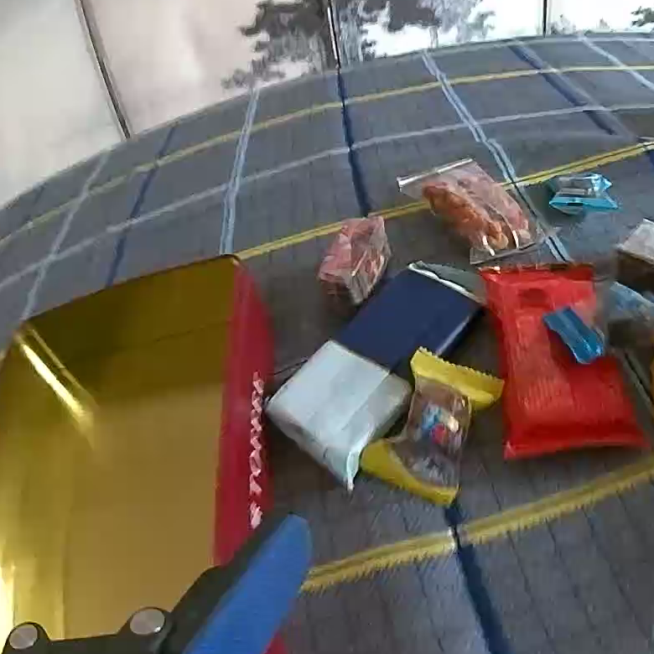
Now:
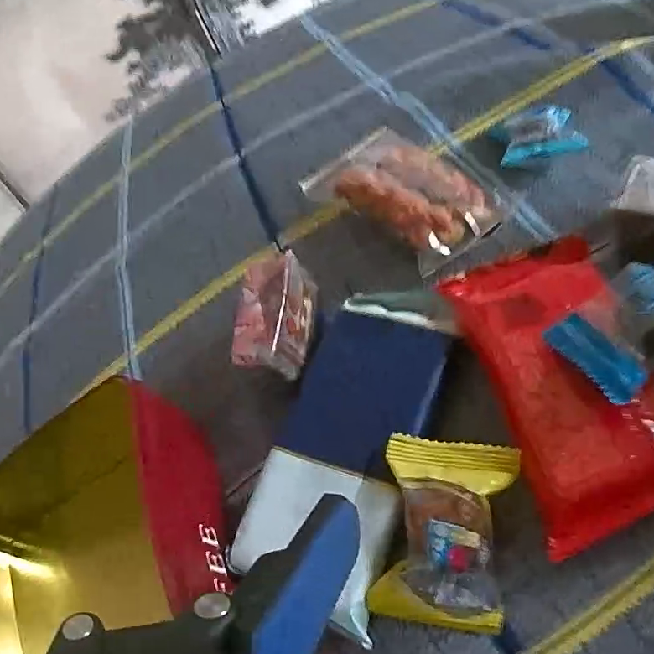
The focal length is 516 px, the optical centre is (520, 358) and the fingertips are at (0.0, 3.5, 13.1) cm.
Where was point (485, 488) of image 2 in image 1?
[473, 397]
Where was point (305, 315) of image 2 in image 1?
[378, 265]
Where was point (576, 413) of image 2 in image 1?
[550, 368]
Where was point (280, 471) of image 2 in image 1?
[329, 356]
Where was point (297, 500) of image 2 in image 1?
[335, 378]
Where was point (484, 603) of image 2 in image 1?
[445, 480]
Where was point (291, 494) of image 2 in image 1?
[332, 372]
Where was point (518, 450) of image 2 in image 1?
[503, 381]
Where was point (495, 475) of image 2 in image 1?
[483, 393]
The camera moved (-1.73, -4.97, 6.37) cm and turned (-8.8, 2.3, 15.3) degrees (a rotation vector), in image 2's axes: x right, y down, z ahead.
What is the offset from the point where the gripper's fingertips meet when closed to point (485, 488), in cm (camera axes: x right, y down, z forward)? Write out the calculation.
Match in image 1: (473, 397)
Lens distortion: small
With the camera's turn undone = (473, 397) rotated by (8.8, -2.3, -15.3) degrees = (454, 332)
Disparity in y = 332 - 488 = -156 px
Pixels from centre = 332 - 358 = -26 px
Depth = (focal length * move down - pixels from centre * move ahead) / disparity = (516 * (-4.97) - (-26) * 6.37) / (-156) = (-2564.52 - (-165.62)) / (-156) = -2398.9 / (-156) = 15.4 cm
Right of the camera = (x - centre x) * depth / focal length = (485 - 520) * 15.4 / 516 = -1.0 cm
Down from the camera = (y - centre y) * depth / focal length = (488 - 358) * 15.4 / 516 = 3.9 cm
Offset = (right, down, depth) - fingertips = (-1.0, 3.9, 15.4) - (0.0, 3.5, 13.1) = (-1.0, 0.4, 2.3) cm
Is that point where the fingertips would close? no
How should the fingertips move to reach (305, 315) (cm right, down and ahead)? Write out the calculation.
Match in image 1: (378, 265)
Lens distortion: significant, but it mostly cancels in the depth
With the camera's turn undone = (378, 265) rotated by (8.8, -2.3, -15.3) degrees = (319, 226)
Disparity in y = 226 - 315 = -89 px
Pixels from centre = 226 - 358 = -132 px
Depth = (focal length * move down - pixels from centre * move ahead) / disparity = (516 * (-4.97) - (-132) * 6.37) / (-89) = (-2564.52 - (-840.84)) / (-89) = -1723.68 / (-89) = 19.4 cm
Right of the camera ~ -8.6 cm
Down from the camera ~ -1.7 cm
Offset = (right, down, depth) - fingertips = (-8.6, -1.7, 19.4) - (0.0, 3.5, 13.1) = (-8.6, -5.2, 6.3) cm
Is that point where the fingertips would close? no
